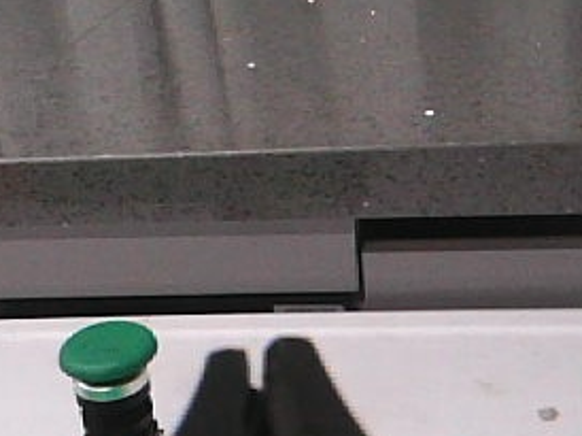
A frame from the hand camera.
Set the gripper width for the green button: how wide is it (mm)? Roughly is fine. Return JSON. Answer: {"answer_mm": 36}
